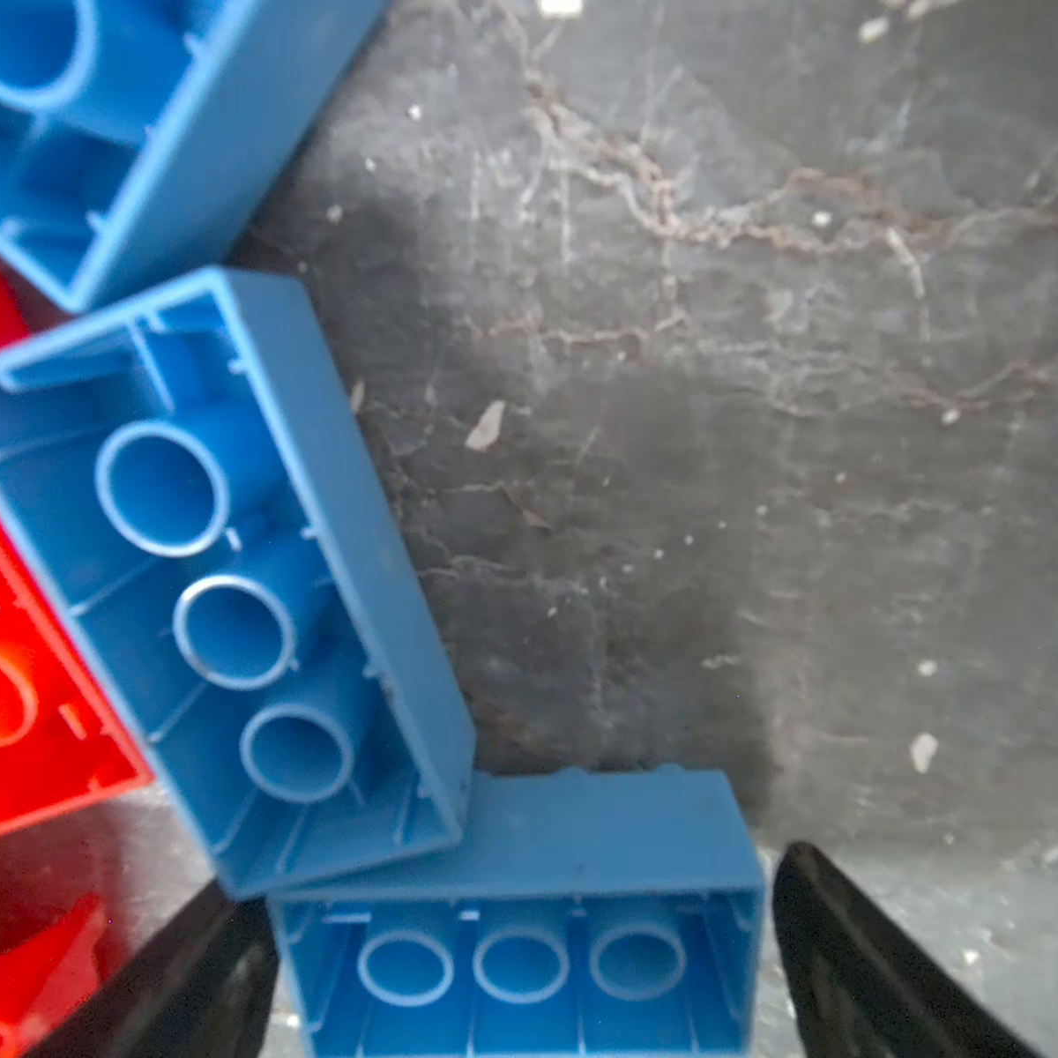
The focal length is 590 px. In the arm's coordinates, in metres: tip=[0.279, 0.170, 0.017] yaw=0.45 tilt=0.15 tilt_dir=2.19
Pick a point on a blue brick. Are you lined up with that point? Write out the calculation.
Blue brick: pixel (522, 971)
Where the gripper would land: (531, 866)
Gap right in the image ≈ -0.001 m
Gap up in the image ≈ -0.005 m
Image right, in the arm's axes = (cos(yaw), sin(yaw)) = (cos(0.45), sin(0.45)) = (0.900, 0.435)
Image up, in the arm's axes = (-sin(yaw), cos(yaw)) = (-0.435, 0.900)
Move = gap right × image right + gap up × image up = -0.001 × (0.900, 0.435) + (-0.005) × (-0.435, 0.900) = (0.001, -0.005) m
New position = tip + move = (0.279, 0.170) + (0.001, -0.005) = (0.280, 0.165) m
Length of the move = √(0.001² + (-0.005)²) = 0.005 m
Lined up (within 0.02 m)? 0.005 < 0.02, so yes
